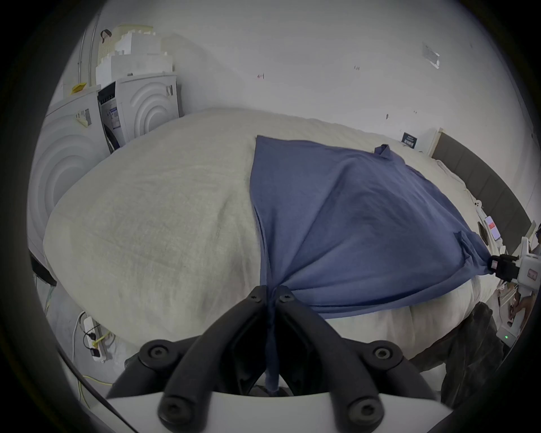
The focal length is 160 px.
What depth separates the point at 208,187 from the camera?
10.25 inches

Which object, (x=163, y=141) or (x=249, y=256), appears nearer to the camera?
(x=249, y=256)

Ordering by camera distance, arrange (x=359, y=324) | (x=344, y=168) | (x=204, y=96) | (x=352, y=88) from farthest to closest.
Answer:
(x=204, y=96) > (x=352, y=88) > (x=344, y=168) > (x=359, y=324)

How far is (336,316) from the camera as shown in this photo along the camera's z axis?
130 mm

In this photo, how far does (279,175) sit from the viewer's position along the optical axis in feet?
0.922

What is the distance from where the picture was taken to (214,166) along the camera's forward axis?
0.312 meters

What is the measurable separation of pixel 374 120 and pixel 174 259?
55.06 inches

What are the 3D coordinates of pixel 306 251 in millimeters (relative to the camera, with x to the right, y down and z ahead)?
(40, 38, 176)

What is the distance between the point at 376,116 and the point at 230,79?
109.6 cm

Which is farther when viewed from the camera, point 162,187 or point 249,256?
point 162,187

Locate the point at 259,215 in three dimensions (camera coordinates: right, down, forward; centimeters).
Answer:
(-1.5, -0.2, 21.3)

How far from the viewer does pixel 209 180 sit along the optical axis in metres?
0.276

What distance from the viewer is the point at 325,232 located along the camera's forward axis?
19.7cm

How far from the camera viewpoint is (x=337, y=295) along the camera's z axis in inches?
5.63

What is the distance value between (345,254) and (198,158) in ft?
1.160

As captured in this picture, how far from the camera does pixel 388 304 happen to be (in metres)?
0.133

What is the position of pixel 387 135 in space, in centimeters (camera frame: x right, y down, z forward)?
(93.3, -65.6, 95.4)

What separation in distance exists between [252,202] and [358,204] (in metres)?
0.174

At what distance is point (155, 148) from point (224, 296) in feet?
1.573

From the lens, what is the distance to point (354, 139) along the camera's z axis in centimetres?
61.4

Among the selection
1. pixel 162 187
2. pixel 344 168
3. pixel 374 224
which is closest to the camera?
pixel 374 224

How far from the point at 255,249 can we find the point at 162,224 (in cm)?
14.2

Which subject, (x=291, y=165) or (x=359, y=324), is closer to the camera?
(x=359, y=324)
